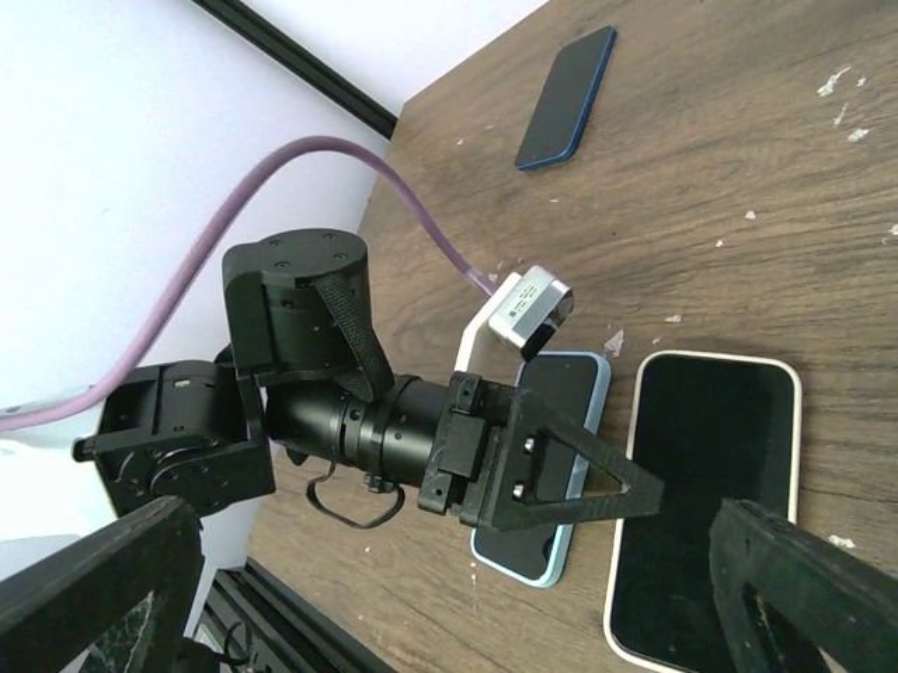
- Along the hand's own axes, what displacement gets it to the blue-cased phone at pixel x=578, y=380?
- 0.083 m right; 0.108 m down; 0.245 m forward.
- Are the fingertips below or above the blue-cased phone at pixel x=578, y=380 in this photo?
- Below.
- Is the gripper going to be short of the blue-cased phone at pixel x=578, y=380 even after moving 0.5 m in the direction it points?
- Nope.
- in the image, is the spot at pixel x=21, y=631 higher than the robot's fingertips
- Nope.
